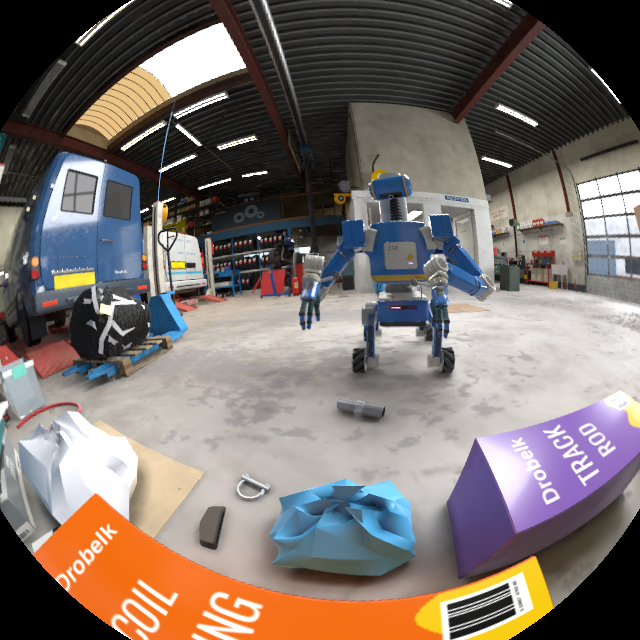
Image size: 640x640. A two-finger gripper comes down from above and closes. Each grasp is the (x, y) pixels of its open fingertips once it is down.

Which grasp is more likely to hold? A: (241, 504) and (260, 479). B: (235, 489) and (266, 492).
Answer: A

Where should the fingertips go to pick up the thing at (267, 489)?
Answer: [[240, 501], [259, 480]]

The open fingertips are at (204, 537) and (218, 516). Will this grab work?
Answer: No

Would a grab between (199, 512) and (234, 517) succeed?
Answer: Yes

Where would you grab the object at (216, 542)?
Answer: [[198, 524], [226, 528]]

